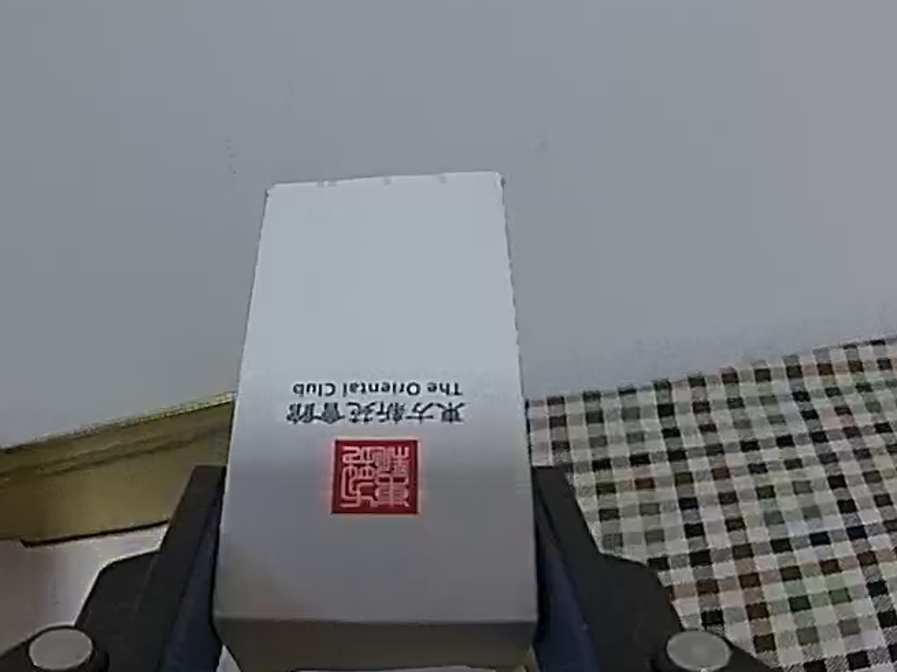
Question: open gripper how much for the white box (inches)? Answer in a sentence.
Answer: To grasp the white box, the gripper must open about 1.6 inches.

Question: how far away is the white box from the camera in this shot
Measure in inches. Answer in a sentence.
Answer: The white box appears at a camera distance of 4.5 inches.

